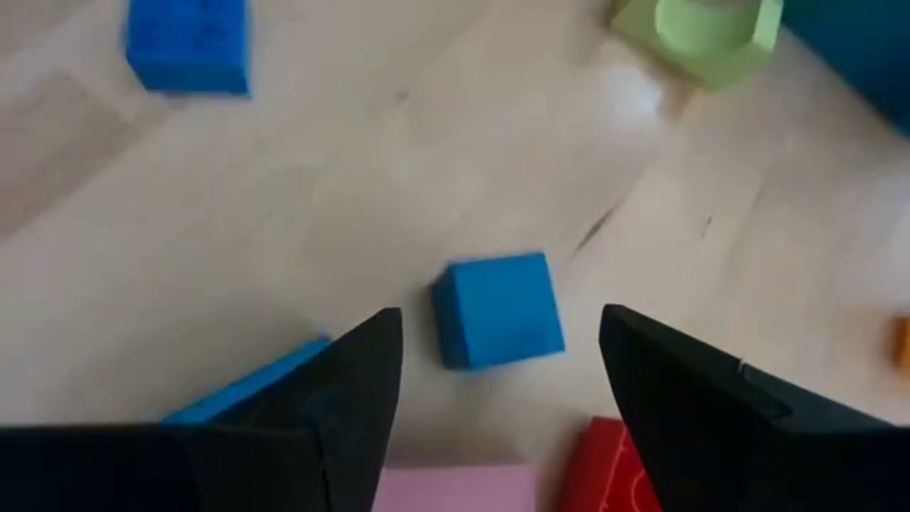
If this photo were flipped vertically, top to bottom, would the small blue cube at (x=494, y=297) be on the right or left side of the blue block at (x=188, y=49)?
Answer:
right
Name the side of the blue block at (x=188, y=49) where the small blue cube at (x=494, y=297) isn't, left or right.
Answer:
left
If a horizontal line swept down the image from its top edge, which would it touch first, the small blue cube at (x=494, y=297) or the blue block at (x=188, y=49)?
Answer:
the blue block
